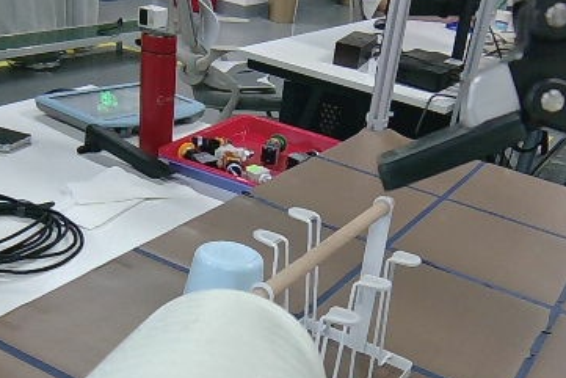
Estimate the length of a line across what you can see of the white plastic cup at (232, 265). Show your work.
Physical size: about 5.9 cm
Edge pixels: (189, 267), (261, 265)
Apparent size = sqrt((261 - 189)^2 + (267 - 265)^2) = 72 px
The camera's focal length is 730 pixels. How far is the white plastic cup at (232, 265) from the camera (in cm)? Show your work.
Depth = focal length * physical size / apparent size = 730 * 5.9 / 72 = 59.8 cm
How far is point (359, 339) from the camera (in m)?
0.76
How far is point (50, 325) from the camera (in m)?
0.74
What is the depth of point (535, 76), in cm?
17.0
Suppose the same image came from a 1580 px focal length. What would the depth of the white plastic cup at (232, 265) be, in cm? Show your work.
Depth = focal length * physical size / apparent size = 1580 * 5.9 / 72 = 129.5 cm
